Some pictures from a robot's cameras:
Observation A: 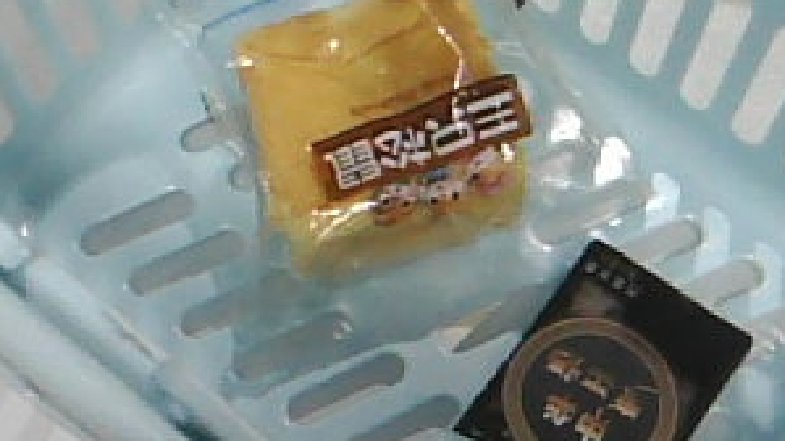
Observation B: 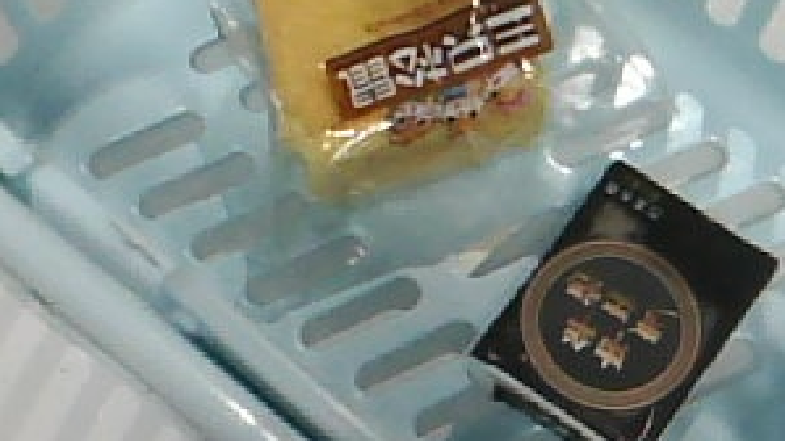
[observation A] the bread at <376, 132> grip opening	7.7 centimetres
